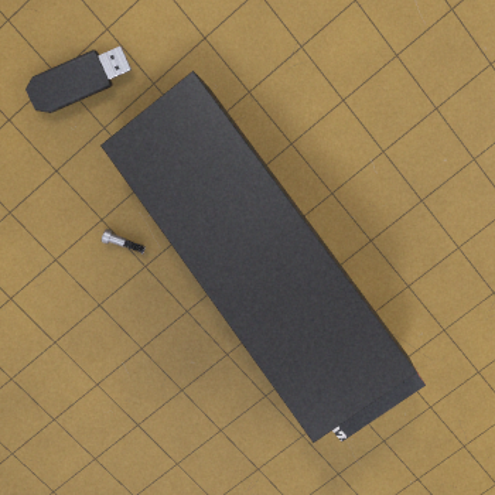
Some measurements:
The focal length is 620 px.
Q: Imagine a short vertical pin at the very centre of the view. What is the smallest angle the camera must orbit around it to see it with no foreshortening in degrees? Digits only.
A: 75
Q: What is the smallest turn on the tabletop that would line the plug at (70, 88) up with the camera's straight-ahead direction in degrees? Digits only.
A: 72
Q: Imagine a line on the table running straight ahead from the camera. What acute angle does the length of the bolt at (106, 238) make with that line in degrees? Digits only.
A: 64
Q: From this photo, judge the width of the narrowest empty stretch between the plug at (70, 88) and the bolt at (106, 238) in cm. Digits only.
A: 6.3
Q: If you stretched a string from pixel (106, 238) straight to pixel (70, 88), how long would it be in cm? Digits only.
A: 7.6
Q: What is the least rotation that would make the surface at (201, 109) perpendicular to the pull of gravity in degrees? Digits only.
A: 17
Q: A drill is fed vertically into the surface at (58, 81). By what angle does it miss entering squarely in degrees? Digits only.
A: 0
